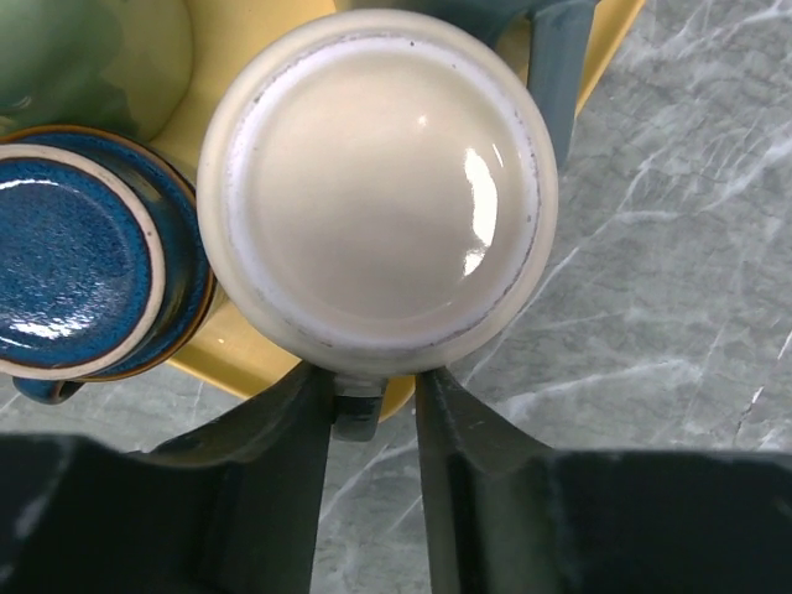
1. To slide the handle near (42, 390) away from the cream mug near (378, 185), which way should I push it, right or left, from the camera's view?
Left.
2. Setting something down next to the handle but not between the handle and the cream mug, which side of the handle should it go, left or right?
Left.
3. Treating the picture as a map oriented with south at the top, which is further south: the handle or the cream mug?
The cream mug.
